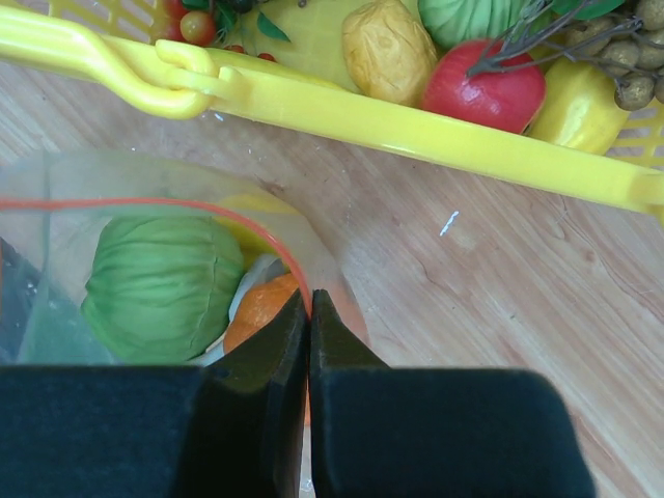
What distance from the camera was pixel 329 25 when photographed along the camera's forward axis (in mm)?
328

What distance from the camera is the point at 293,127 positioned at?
4.74 inches

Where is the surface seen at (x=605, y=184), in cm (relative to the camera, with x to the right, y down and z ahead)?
(8.6, -1.9, 12.4)

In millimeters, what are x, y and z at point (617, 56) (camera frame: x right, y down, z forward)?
(179, -118, 248)

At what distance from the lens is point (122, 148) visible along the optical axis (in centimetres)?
34.5

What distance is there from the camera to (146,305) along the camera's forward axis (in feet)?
0.659

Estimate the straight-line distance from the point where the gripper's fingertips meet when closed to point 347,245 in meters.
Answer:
0.214

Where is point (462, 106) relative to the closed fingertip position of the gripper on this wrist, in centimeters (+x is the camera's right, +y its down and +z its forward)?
(9.0, -10.7, 10.2)

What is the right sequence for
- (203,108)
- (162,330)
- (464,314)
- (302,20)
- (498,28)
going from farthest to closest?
(464,314) > (302,20) > (498,28) > (162,330) > (203,108)

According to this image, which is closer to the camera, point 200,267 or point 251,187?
point 200,267

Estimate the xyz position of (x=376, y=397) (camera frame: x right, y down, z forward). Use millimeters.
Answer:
(4, 12, 32)

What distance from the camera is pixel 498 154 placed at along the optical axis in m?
0.122

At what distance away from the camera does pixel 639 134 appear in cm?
31.6

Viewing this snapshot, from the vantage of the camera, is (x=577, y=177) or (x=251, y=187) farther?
(x=251, y=187)

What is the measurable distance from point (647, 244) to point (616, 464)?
0.723 feet

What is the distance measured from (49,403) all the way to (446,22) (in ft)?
1.034

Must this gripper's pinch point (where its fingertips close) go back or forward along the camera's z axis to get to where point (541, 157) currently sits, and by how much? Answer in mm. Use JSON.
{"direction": "back", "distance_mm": 26}

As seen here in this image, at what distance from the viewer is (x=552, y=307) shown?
37.4cm

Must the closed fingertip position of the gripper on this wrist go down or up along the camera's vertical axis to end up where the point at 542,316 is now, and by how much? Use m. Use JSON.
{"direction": "down", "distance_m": 0.046}

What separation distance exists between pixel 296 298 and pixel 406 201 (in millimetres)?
245

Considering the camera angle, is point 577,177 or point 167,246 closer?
point 577,177

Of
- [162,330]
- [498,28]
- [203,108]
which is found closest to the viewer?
[203,108]

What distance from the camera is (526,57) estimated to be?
9.41 inches

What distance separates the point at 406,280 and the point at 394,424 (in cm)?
34.3

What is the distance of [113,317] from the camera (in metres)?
0.205

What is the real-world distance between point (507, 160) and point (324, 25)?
263 mm

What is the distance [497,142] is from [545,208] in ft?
0.916
